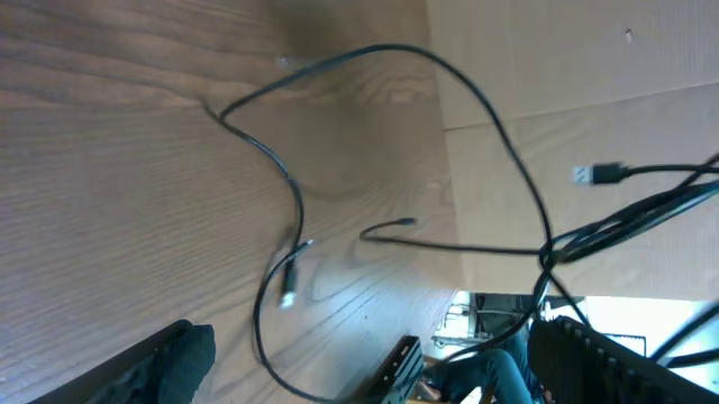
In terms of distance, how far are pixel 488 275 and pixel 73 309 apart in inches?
31.75

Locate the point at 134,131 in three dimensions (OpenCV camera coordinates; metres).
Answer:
(-0.160, -0.050, 0.253)

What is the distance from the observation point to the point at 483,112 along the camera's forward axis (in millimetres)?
797

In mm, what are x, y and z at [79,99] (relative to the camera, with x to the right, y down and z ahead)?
(-177, -65, 225)

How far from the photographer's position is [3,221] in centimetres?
19.3

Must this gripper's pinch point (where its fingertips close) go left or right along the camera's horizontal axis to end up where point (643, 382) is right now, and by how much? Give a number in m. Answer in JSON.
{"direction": "right", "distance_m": 0.048}

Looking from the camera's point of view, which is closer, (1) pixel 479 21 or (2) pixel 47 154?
(2) pixel 47 154

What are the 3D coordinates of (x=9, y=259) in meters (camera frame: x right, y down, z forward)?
(-0.189, 0.030, 0.193)

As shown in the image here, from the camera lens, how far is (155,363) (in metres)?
0.075

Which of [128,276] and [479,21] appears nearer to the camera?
[128,276]

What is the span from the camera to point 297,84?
0.408 metres

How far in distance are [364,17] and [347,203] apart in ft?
0.969

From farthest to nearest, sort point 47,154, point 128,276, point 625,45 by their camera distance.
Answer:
point 625,45 > point 128,276 > point 47,154

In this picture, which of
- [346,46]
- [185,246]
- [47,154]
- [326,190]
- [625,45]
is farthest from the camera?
[625,45]

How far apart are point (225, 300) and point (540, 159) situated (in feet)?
2.257

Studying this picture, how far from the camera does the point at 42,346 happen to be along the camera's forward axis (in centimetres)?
20.3

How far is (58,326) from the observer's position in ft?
0.688

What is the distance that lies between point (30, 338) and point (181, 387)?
182 millimetres

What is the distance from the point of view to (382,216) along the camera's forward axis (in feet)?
1.843

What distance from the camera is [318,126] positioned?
437 mm

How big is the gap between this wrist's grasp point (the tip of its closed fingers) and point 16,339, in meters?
0.214

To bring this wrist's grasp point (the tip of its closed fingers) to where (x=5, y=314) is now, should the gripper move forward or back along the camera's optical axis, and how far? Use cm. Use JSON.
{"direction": "forward", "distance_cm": 9.6}

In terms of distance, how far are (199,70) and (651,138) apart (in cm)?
75.6

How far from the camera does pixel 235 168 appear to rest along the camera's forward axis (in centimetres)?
32.7

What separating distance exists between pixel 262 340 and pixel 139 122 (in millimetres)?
214

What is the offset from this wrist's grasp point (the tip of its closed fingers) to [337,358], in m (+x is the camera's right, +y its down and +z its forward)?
(-0.030, 0.153, 0.344)

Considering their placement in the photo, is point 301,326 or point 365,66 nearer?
point 301,326
